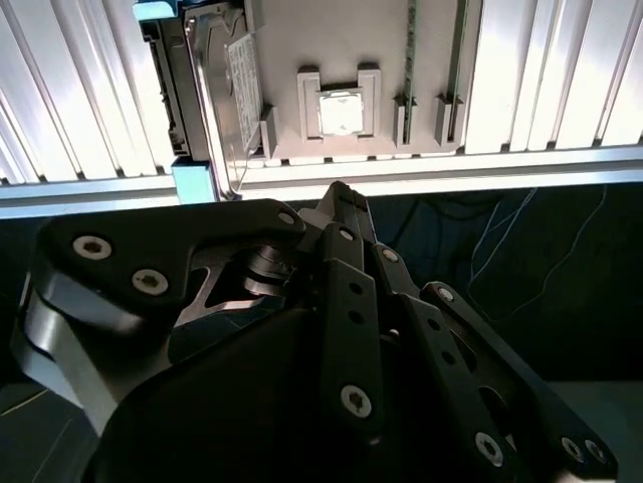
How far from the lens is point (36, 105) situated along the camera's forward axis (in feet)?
1.126

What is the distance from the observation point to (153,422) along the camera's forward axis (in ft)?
0.186

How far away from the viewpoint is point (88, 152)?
1.203 feet

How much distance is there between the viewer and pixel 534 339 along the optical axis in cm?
167.6

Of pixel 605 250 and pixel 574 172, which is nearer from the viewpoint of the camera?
pixel 574 172

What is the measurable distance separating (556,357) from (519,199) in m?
0.860

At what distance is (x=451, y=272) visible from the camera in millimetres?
1483

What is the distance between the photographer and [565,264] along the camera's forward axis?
1470 millimetres

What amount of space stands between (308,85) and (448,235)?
1.183 m

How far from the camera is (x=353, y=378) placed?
7.0 centimetres

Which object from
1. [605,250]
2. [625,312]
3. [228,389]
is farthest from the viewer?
[625,312]

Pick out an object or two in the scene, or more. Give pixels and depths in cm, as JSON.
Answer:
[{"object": "disk", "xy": [216, 81], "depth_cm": 19.9}, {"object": "grey holder", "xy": [332, 40], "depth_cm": 30.3}]

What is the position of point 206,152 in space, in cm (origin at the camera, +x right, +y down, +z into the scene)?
(-5.7, -4.4, 20.0)

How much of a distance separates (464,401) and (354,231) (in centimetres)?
6.4

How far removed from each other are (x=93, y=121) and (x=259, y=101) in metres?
0.158

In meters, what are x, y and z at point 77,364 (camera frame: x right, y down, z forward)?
(-0.043, 0.022, 0.070)

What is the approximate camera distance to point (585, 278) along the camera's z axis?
1.507 m
